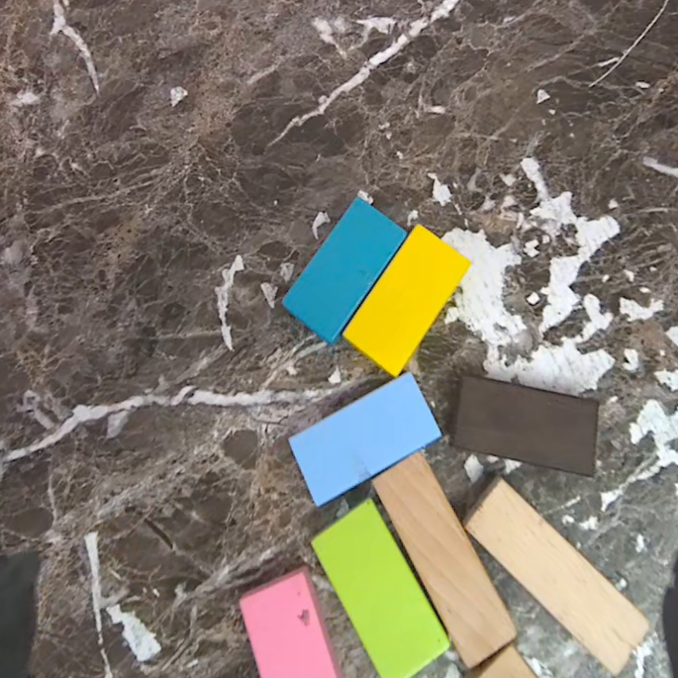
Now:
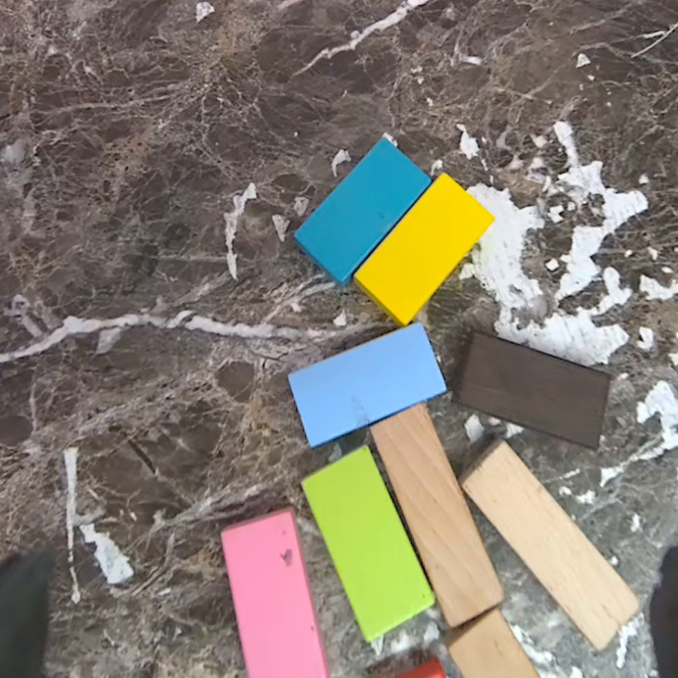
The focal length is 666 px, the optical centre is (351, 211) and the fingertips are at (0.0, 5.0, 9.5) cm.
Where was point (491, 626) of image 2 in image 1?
[507, 662]
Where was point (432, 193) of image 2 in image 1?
[409, 244]
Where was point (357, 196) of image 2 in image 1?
[339, 255]
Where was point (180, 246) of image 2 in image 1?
[176, 325]
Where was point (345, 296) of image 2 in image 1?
[337, 354]
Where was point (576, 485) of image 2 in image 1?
[578, 512]
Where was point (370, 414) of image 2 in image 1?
[371, 467]
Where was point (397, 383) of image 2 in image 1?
[394, 433]
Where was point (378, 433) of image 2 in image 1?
[380, 484]
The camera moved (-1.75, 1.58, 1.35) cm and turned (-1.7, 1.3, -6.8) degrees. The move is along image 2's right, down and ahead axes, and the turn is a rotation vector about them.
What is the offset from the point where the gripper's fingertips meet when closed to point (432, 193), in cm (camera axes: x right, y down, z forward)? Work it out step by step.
Match in image 1: (409, 244)
Lens distortion: small
Corrected for the turn = (409, 244) rotated by (1.7, -1.3, 6.8) degrees = (391, 230)
Shift in x = 391 − 432 = -41 px
Pixels from centre = 391 − 351 = 40 px
Depth = (focal length × move right − pixels from centre × move ahead) / shift = (666 × (-1.75) − 40 × 1.35) / (-41) = (-1165.5 − 54) / (-41) = -1219.5 / (-41) = 29.7 cm
Right of the camera = (x − centre x) × depth / focal length = (432 − 351) × 29.7 / 666 = 3.6 cm
Down from the camera = (y − centre y) × depth / focal length = (193 − 211) × 29.7 / 666 = -0.8 cm
From the fingertips = (right, down, depth) − fingertips = (3.6, -0.8, 29.7) − (0.0, 5.0, 9.5) = (3.6, -5.8, 20.2) cm
Between the fingers? no
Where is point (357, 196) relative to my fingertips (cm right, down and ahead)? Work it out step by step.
Match in image 1: (339, 255)
Lens distortion: small
Corrected for the turn = (339, 255) rotated by (1.7, -1.3, 6.8) degrees = (320, 233)
Shift in x = 320 − 357 = -37 px
Pixels from centre = 320 − 351 = -31 px
Depth = (focal length × move right − pixels from centre × move ahead) / shift = (666 × (-1.75) − (-31) × 1.35) / (-37) = (-1165.5 − (-41.85)) / (-37) = -1123.65 / (-37) = 30.4 cm
Right of the camera = (x − centre x) × depth / focal length = (357 − 351) × 30.4 / 666 = 0.3 cm
Down from the camera = (y − centre y) × depth / focal length = (196 − 211) × 30.4 / 666 = -0.7 cm
From the fingertips = (right, down, depth) − fingertips = (0.3, -0.7, 30.4) − (0.0, 5.0, 9.5) = (0.3, -5.7, 20.9) cm
Between the fingers? no
